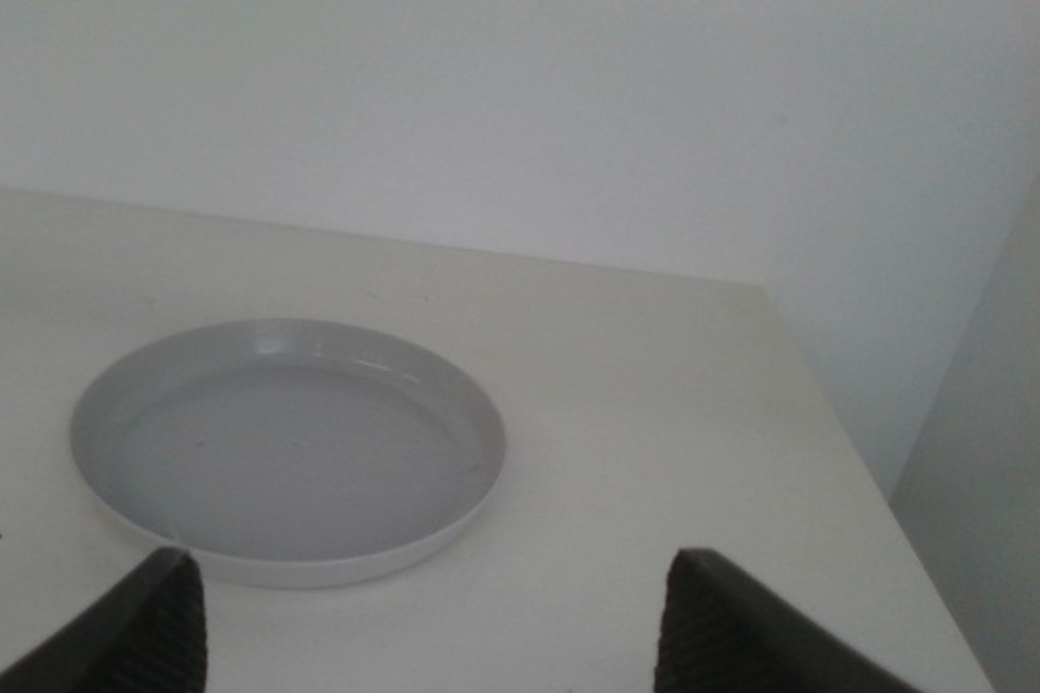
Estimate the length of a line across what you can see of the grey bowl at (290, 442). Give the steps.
Real size ≈ 18.3 cm
Opposite edges: (76, 453), (503, 453)
Size in the image = 503 − 76 = 427 px
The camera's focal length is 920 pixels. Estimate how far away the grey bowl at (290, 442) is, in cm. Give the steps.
Distance = focal length × real size / size in the image = 920 × 18.3 / 427 = 39.4 cm
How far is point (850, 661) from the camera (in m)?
0.088
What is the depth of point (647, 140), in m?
0.595
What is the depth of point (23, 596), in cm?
32.4
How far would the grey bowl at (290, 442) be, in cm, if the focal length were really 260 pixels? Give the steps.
Distance = focal length × real size / size in the image = 260 × 18.3 / 427 = 11.1 cm
